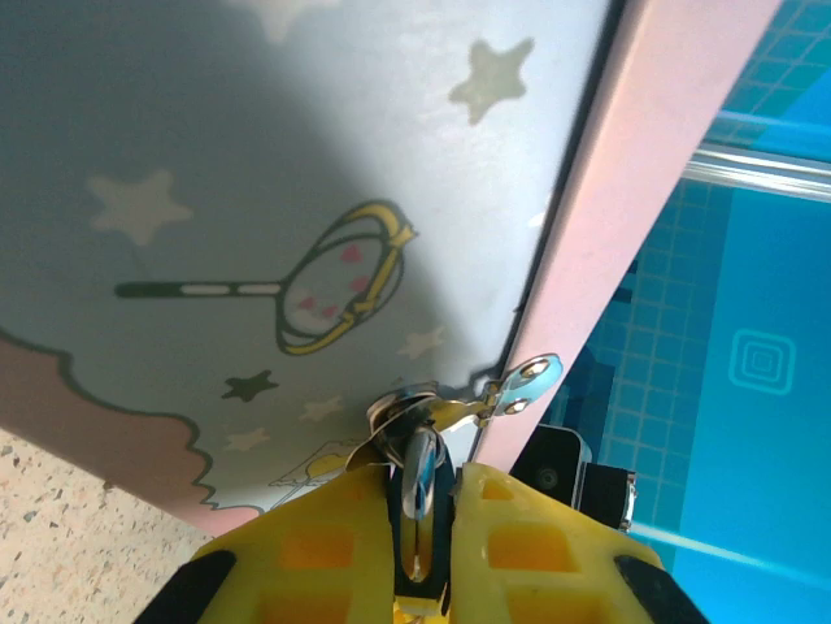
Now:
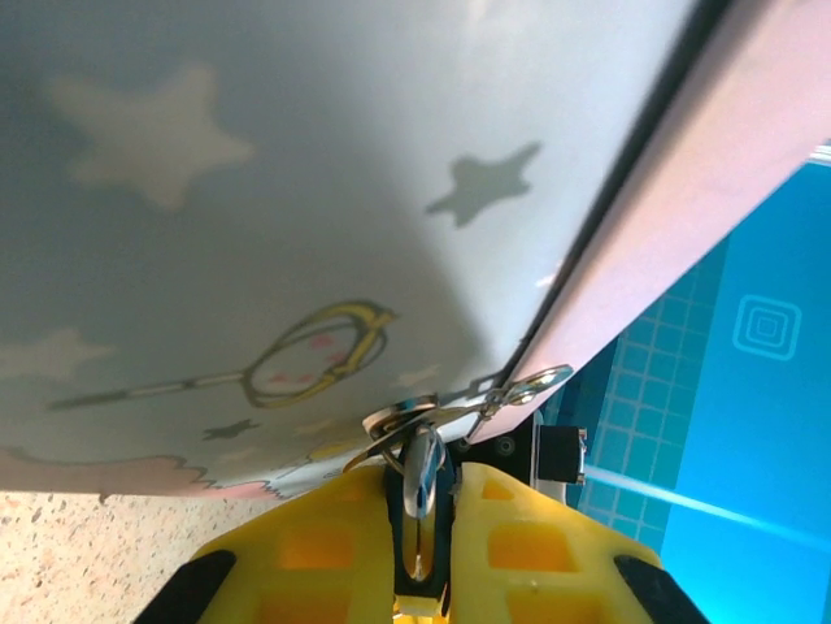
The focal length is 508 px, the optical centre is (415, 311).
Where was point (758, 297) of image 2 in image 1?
[752, 331]
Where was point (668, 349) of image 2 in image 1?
[664, 386]
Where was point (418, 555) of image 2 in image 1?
moved
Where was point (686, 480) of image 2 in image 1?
[689, 522]
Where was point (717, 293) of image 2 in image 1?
[710, 328]
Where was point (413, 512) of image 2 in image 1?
moved
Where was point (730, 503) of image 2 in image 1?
[736, 545]
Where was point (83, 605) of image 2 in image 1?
out of view
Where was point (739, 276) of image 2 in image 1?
[731, 310]
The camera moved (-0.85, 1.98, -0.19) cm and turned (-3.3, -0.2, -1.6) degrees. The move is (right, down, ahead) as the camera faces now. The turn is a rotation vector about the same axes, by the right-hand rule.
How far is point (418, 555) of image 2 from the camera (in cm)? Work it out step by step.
Same point in image 1: it moved, so can't triangulate
Depth ~ 7.2 cm
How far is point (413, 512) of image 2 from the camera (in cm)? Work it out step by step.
Same point in image 1: it moved, so can't triangulate
Depth ~ 6.8 cm
